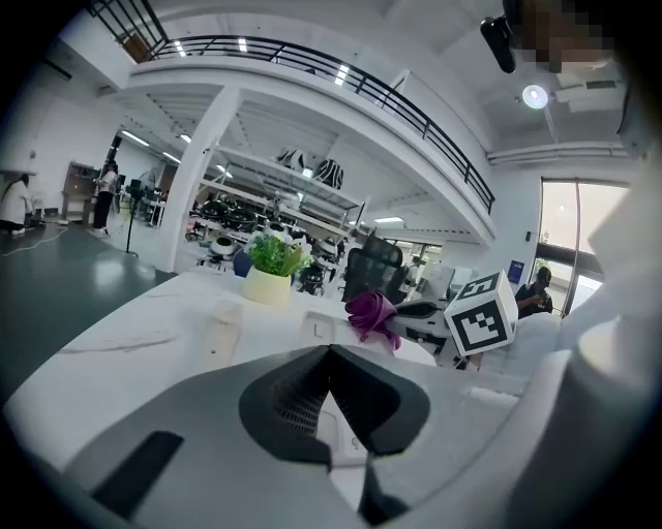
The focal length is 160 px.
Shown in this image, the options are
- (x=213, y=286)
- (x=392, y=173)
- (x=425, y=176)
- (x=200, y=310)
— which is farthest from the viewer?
(x=392, y=173)

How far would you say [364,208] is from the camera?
6.057 ft

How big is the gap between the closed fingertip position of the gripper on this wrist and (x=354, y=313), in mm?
167

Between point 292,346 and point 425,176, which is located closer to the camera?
point 292,346

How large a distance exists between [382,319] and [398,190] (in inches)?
139.02

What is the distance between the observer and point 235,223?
1.502 metres

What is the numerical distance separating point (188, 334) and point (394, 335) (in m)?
0.343

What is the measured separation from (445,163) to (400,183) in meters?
0.991

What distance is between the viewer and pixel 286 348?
249 mm

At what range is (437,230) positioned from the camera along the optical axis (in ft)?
12.749

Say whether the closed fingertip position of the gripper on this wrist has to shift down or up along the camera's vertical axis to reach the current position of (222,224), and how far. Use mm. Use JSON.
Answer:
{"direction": "up", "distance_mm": 501}

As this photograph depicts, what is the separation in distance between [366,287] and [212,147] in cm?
223.5

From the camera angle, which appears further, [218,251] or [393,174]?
[393,174]

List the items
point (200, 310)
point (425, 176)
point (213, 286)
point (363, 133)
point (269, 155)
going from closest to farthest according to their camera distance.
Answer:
1. point (200, 310)
2. point (213, 286)
3. point (363, 133)
4. point (425, 176)
5. point (269, 155)

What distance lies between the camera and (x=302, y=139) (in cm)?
237.8

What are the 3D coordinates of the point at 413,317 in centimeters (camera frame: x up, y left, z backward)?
(-8.1, -13.3, -22.2)

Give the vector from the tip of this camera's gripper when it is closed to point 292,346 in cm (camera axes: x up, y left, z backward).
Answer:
(-9.3, 7.4, -15.2)

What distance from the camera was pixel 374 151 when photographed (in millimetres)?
1761

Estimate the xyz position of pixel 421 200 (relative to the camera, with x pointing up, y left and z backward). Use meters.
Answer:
(1.305, -1.847, -2.719)

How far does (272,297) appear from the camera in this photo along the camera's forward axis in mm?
380

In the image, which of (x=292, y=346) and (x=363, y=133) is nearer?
(x=292, y=346)

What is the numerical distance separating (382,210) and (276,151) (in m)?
2.996

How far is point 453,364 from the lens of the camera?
15.7cm

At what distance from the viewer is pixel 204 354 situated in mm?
148

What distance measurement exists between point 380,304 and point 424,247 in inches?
184.41

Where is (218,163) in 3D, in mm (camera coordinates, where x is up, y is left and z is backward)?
(3453, 3691, -4049)

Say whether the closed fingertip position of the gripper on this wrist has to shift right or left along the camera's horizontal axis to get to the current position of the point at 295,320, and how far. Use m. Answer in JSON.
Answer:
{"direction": "left", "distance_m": 0.087}
